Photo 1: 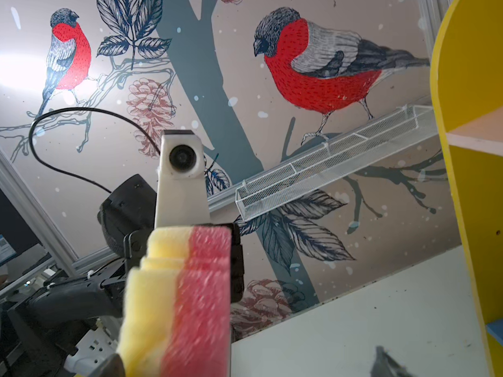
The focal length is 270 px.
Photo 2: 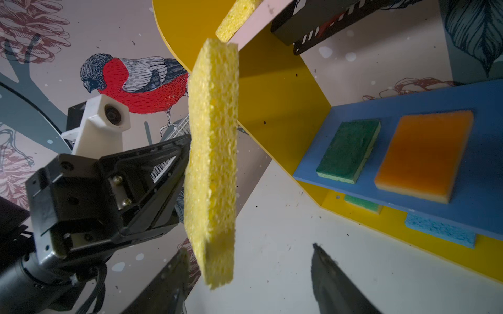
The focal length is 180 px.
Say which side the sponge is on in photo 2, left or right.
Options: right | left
right
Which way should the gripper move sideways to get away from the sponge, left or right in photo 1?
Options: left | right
right
